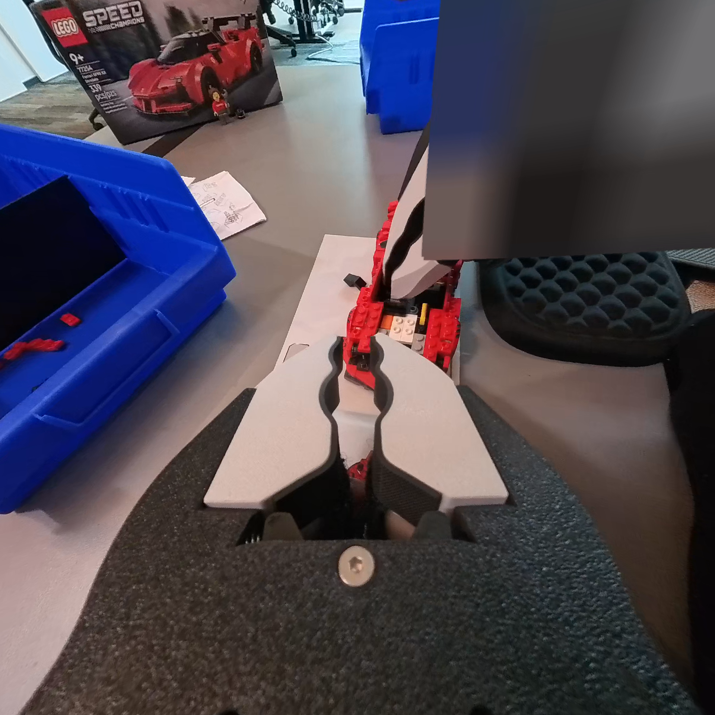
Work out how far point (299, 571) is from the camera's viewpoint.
approx. 49 mm
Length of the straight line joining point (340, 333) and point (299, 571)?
approx. 182 mm
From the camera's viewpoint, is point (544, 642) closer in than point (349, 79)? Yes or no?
yes
